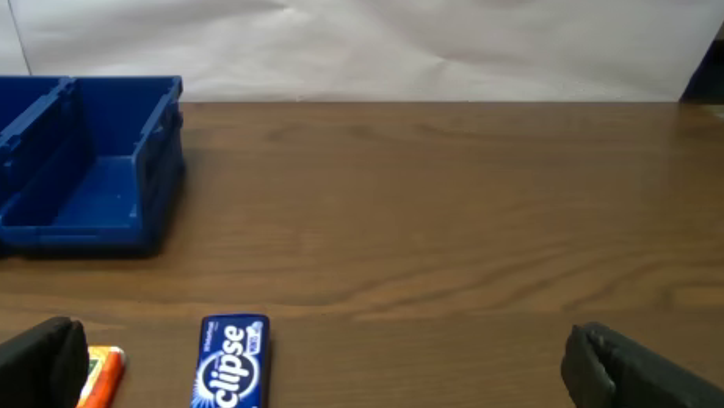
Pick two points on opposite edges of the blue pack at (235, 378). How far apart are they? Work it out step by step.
Actual size: about 3.5 cm
Edges: (196, 376), (265, 380)
Apparent size = sqrt((265 - 196)^2 + (380 - 376)^2) = 69 px
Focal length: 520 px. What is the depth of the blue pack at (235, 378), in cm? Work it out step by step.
Depth = focal length * actual size / apparent size = 520 * 3.5 / 69 = 26.4 cm
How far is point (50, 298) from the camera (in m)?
0.333
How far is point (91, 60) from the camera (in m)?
0.568
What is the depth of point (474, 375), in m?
0.292
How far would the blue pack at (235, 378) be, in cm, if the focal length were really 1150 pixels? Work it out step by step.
Depth = focal length * actual size / apparent size = 1150 * 3.5 / 69 = 58.3 cm
